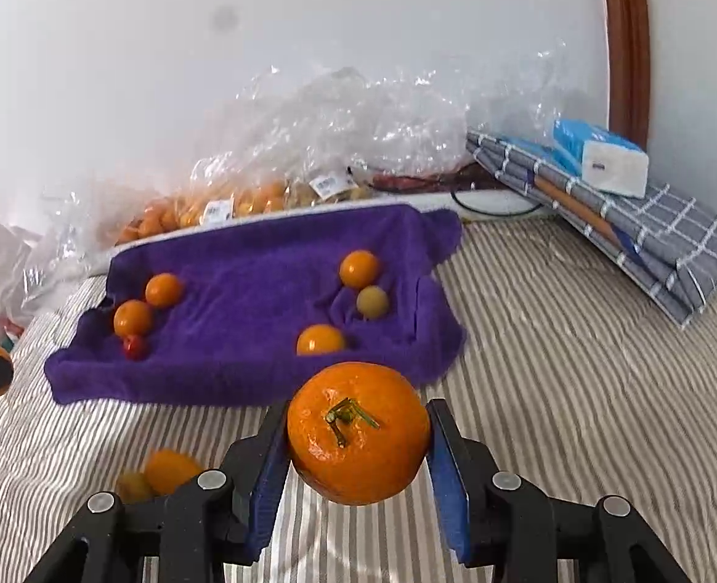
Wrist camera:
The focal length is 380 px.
Can you tell me whether point <106, 391> or the stemmed mandarin at <356, 432> is closer to the camera?
[A] point <106, 391> [B] the stemmed mandarin at <356, 432>
B

Tell me the distance between the camera and point <651, 323>.
[A] 0.25 metres [B] 0.11 metres [C] 0.37 metres [D] 0.17 metres
A

I want to know how far the striped bed at <599, 386> is from the camera.
[A] 0.22 metres [B] 0.14 metres [C] 0.10 metres
A

How far is point <278, 122> from where the picture was taken?
[A] 0.27 metres [B] 0.50 metres
B

distance camera point <583, 562>
[A] 0.01 metres [B] 0.02 metres [C] 0.03 metres [D] 0.06 metres
D

How far do you reckon the stemmed mandarin at <356, 432> is from the striped bed at <599, 386>?
[A] 0.45 metres [B] 0.21 metres
B

Measure point <127, 59> to point <278, 122>, straight line.
[A] 0.16 metres [B] 0.28 metres
B

Which of point <645, 264> and point <584, 271> is at the greater distance from the camera?
[A] point <645, 264> [B] point <584, 271>
B

